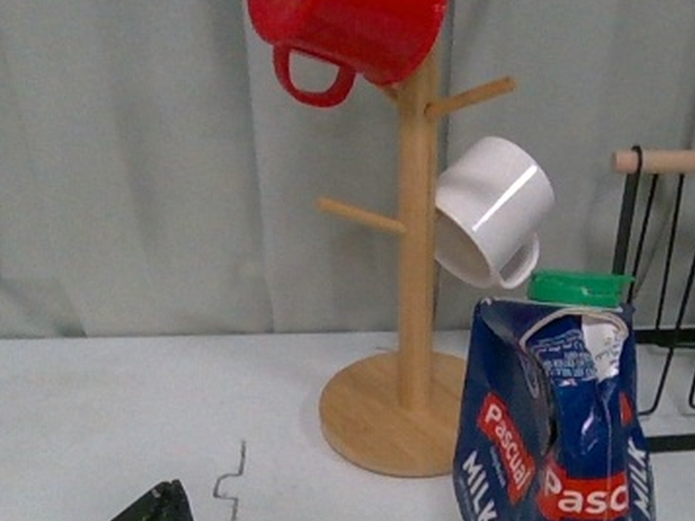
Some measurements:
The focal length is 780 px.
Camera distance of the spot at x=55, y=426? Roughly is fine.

525 millimeters

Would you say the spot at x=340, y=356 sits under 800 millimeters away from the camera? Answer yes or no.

yes

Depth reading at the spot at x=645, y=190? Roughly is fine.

503 millimeters

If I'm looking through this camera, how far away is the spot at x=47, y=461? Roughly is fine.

495 millimeters

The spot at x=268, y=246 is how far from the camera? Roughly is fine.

552 millimeters

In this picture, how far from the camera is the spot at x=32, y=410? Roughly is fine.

543 millimeters

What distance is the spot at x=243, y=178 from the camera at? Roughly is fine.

531 millimeters

